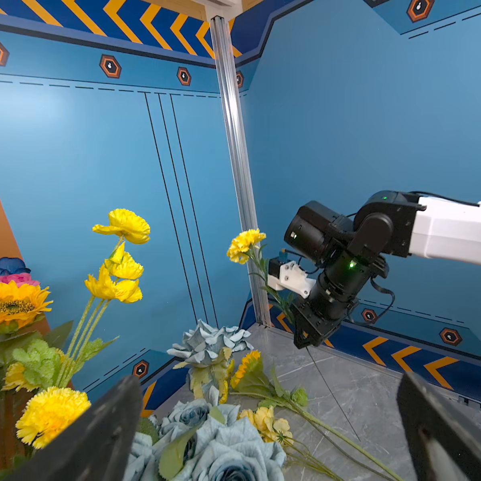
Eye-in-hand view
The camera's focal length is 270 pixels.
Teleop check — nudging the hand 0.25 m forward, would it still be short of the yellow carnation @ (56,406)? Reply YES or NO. NO
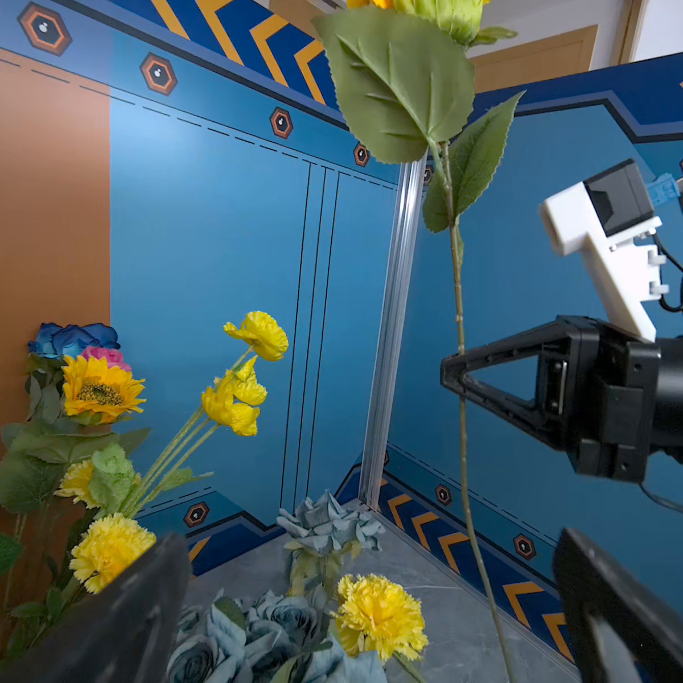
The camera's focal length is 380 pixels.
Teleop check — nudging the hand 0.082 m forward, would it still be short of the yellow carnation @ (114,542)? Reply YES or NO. YES
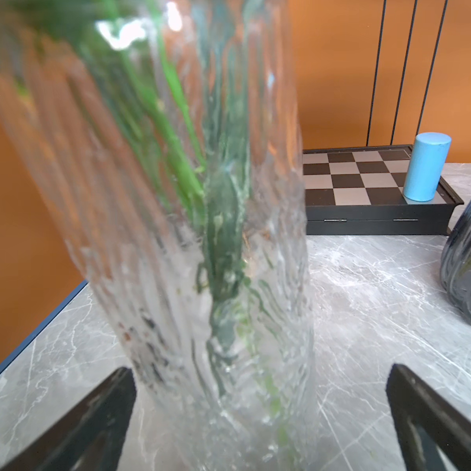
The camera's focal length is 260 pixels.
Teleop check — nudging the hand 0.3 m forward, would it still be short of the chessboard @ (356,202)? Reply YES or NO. NO
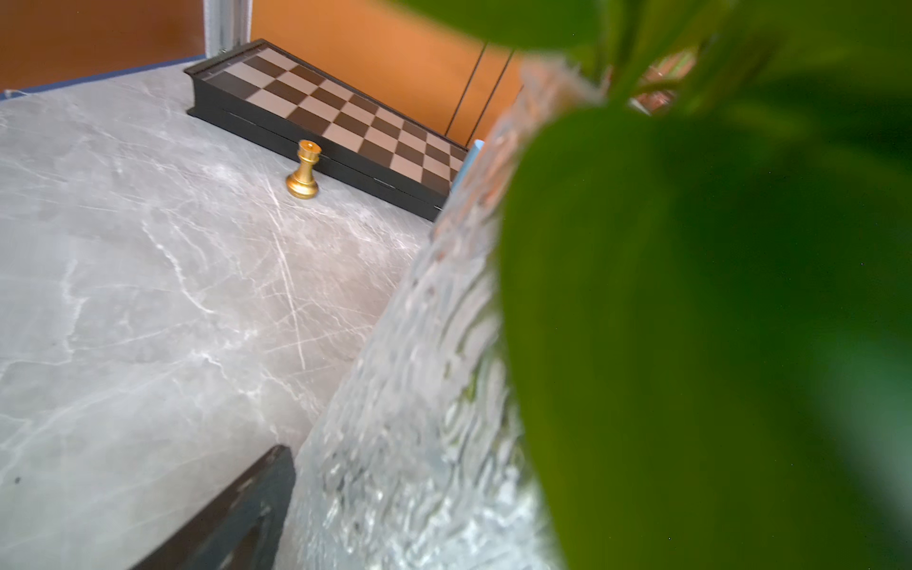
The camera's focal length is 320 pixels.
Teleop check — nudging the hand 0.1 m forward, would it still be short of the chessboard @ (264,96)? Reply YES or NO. YES
